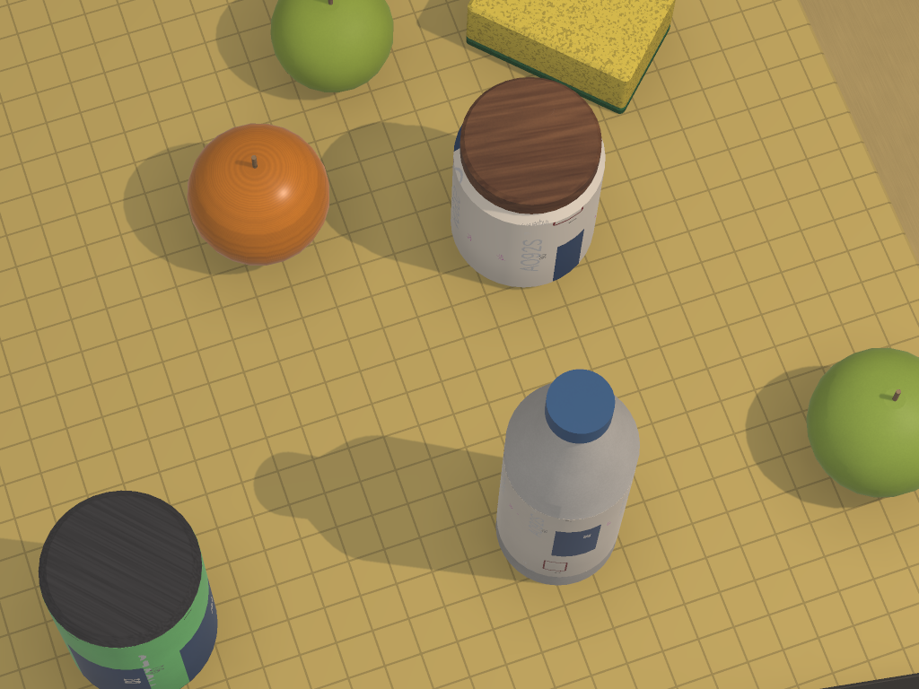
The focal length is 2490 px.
The estimated depth of the surface at <144, 562> from the camera is 113cm.
The actual distance between the jar near <526, 181> and the can near <129, 592> is close to 28cm.
The photo places the bottle near <565, 478> at a depth of 111cm.
The range from the camera to the surface at <529, 399> is 113cm.
From where the picture was taken, the jar near <526, 181> is about 121cm away.
From the look of it, the can near <129, 592> is 112cm from the camera.
Seen from the camera, the surface at <63, 512> lies at a depth of 125cm.
The estimated depth of the surface at <21, 86> from the camera is 134cm.
